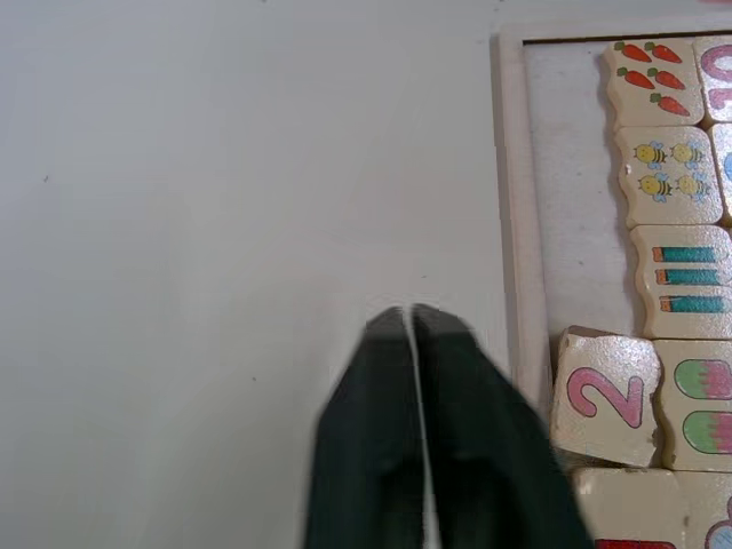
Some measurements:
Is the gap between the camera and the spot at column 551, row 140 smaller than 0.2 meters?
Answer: Yes.
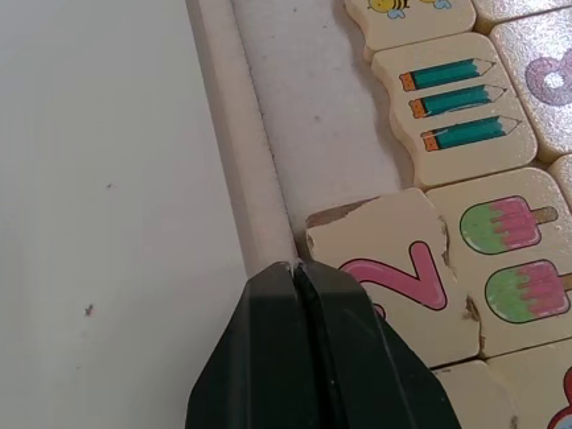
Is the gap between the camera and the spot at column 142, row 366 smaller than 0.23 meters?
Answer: Yes.
